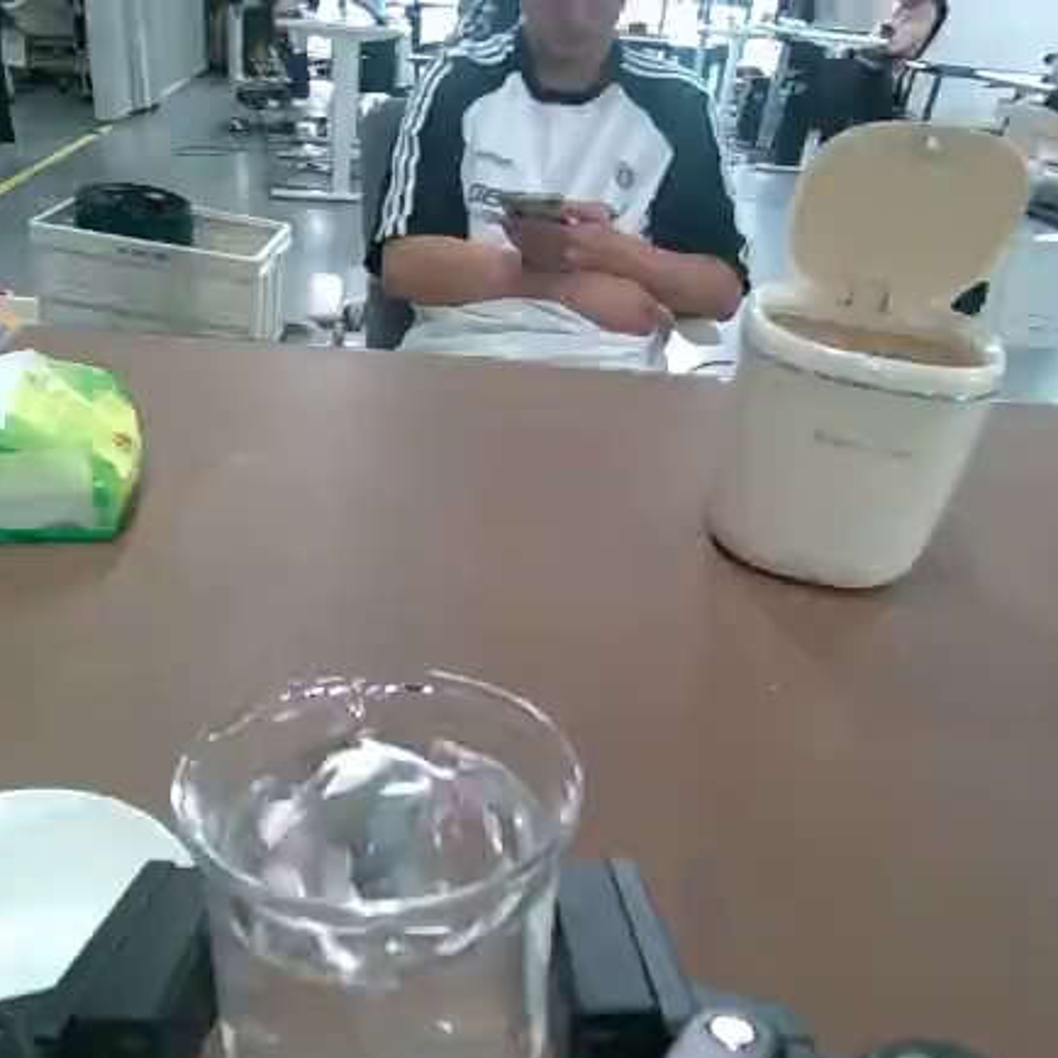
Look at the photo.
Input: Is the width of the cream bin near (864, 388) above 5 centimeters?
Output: yes
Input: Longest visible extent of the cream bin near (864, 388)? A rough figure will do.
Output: About 23 centimeters, I think.
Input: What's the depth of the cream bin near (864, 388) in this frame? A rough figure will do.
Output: The depth is 46 centimeters.
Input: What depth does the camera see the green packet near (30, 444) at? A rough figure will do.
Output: That's 48 centimeters.
